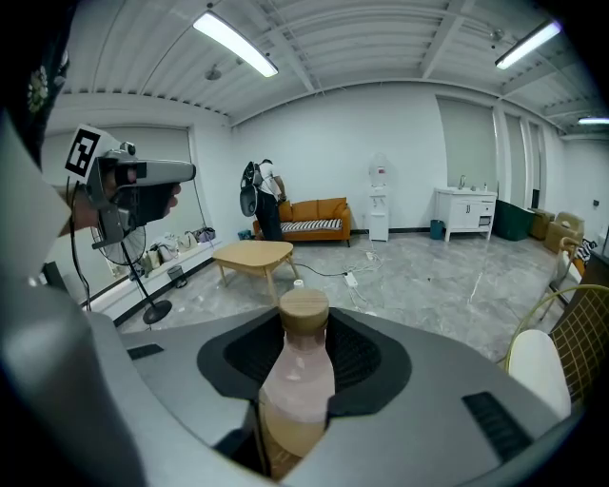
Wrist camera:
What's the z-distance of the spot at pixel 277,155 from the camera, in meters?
2.659 m

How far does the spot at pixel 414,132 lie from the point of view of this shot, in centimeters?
175.0 cm

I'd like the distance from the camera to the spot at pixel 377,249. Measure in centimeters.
198.8 cm

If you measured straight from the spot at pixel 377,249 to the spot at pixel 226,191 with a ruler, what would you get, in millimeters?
3043 mm

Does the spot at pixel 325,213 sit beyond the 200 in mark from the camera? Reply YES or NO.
NO

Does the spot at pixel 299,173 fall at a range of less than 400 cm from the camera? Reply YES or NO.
YES

